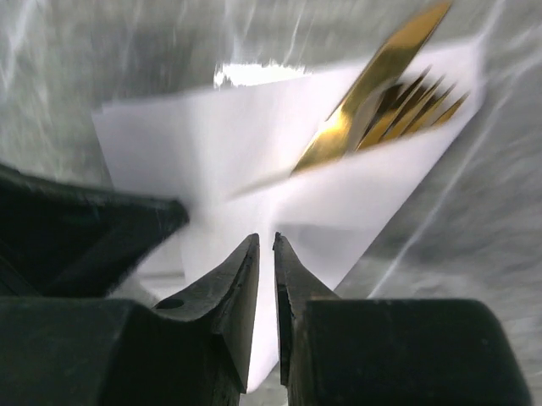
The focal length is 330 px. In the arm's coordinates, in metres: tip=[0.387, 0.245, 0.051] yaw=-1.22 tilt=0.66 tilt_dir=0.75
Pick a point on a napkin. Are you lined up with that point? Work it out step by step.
Napkin: pixel (195, 147)
Going straight down, the gripper lands at: (286, 219)
Gap right in the picture ≈ -0.054 m
Gap up in the picture ≈ 0.036 m
Picture right, in the arm's axes = (cos(yaw), sin(yaw)) = (cos(-1.22), sin(-1.22)) = (0.344, -0.939)
Picture up, in the arm's axes = (-sin(yaw), cos(yaw)) = (0.939, 0.344)
Move = gap right × picture right + gap up × picture up = -0.054 × (0.344, -0.939) + 0.036 × (0.939, 0.344) = (0.015, 0.063) m
New position = tip + move = (0.387, 0.245) + (0.015, 0.063) = (0.402, 0.308) m
Distance to move = √(0.015² + 0.063²) = 0.065 m
Lined up (within 0.02 m)? 0.065 ≥ 0.02, so no
